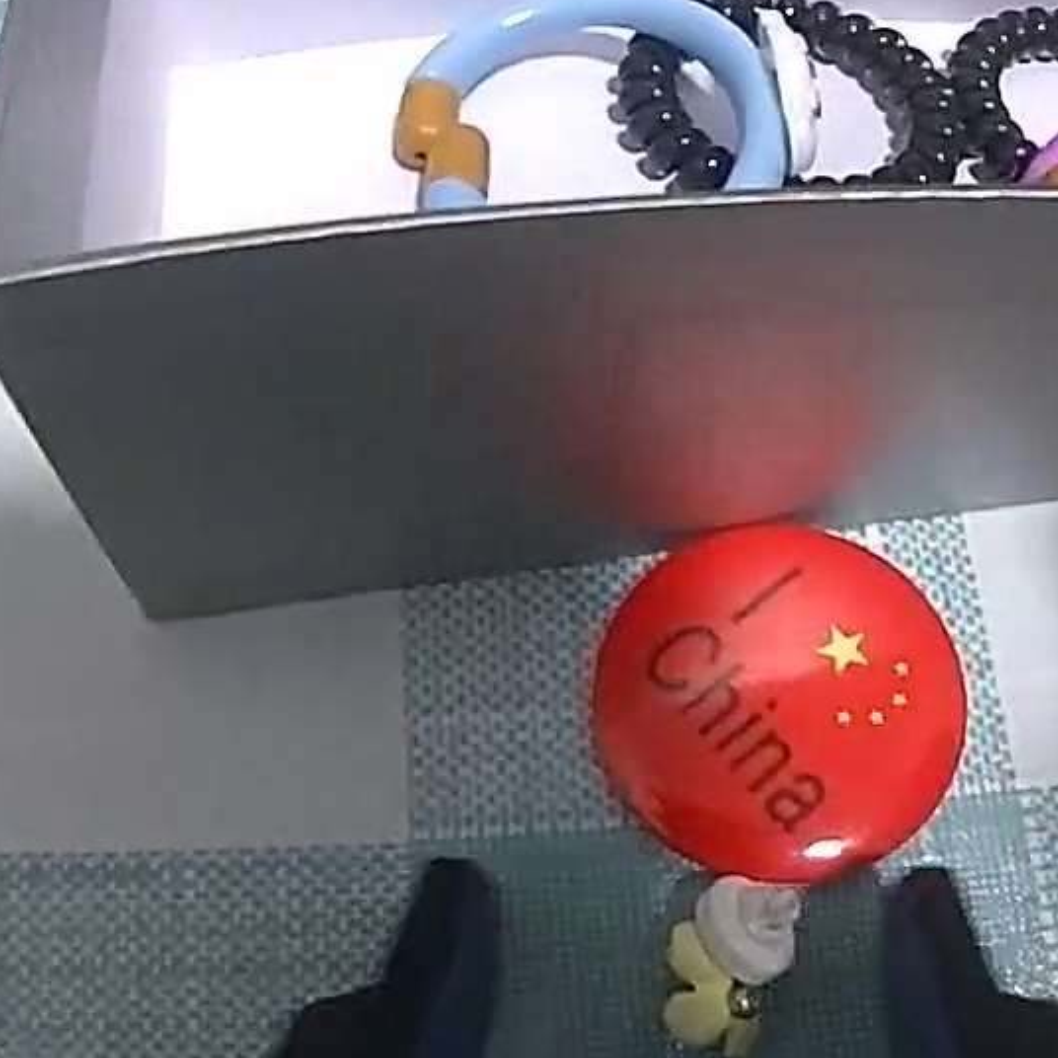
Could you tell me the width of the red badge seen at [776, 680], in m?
0.042 metres.
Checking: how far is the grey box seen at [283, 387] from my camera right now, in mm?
98 millimetres.
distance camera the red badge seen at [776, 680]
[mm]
135 millimetres.
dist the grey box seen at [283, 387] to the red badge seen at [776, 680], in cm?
6.3 centimetres.
